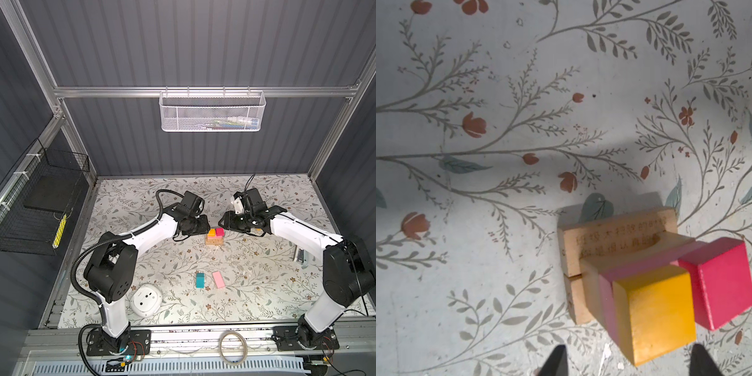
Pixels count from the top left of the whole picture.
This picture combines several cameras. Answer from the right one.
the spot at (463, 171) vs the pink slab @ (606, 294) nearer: pink slab @ (606, 294)
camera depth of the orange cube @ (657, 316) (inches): 4
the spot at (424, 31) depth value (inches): 6
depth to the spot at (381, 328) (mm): 160
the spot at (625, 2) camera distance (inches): 7
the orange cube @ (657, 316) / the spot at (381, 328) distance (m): 0.13
